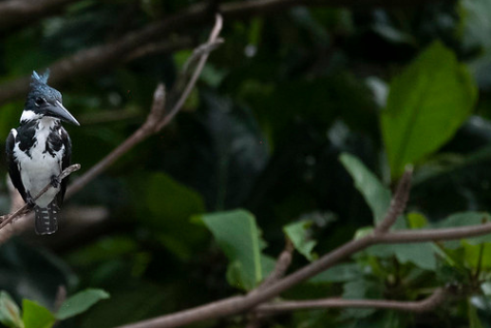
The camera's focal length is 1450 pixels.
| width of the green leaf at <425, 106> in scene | 0.4 feet |
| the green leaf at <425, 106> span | 0.7 feet |
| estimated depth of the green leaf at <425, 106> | 7.1 feet |
